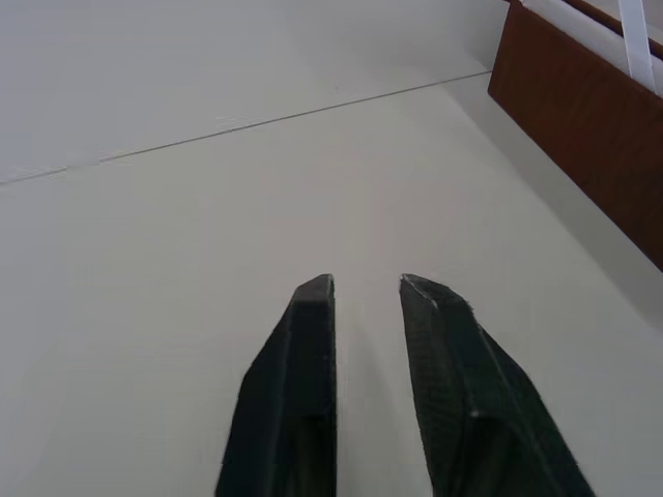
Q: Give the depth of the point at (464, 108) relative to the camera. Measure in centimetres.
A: ~24.1 cm.
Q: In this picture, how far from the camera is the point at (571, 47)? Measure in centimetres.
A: ~18.0 cm.
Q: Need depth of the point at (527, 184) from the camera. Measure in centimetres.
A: ~20.0 cm.
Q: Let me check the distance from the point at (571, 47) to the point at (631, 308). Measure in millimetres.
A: ~115 mm.
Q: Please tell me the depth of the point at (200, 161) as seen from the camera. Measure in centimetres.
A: ~21.1 cm.
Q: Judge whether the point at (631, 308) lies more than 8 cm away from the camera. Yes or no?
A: Yes.
